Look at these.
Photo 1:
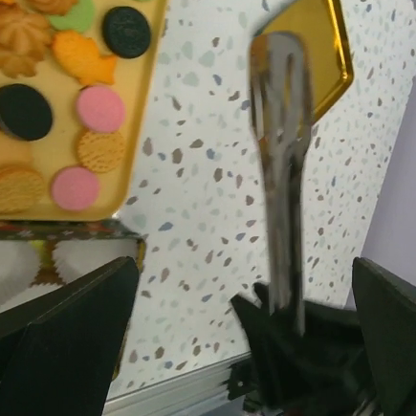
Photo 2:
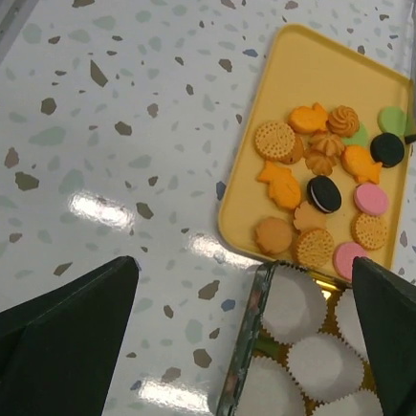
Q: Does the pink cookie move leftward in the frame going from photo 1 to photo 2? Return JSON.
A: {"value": "no"}
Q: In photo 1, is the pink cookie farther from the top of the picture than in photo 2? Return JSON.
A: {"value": "no"}
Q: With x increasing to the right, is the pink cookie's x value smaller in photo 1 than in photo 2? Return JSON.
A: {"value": "yes"}
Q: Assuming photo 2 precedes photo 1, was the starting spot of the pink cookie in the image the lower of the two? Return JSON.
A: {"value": "yes"}
